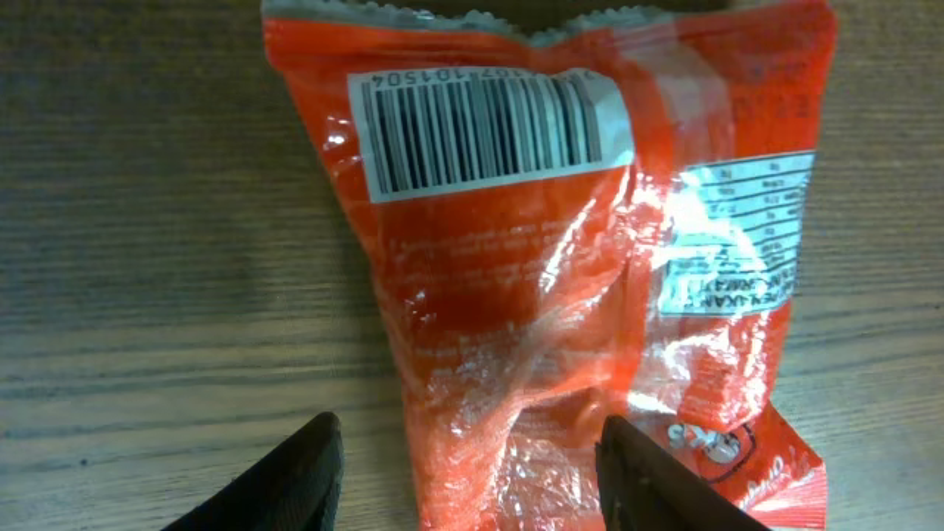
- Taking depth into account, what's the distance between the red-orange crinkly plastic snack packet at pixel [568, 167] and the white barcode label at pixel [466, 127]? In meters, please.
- Looks like 0.018m.
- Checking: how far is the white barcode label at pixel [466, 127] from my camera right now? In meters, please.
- Maybe 0.074m.
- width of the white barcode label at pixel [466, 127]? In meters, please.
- Looks like 0.019m.
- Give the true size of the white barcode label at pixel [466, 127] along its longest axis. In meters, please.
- It measures roughly 0.044m.
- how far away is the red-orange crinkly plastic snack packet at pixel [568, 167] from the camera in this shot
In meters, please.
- 0.078m or so.
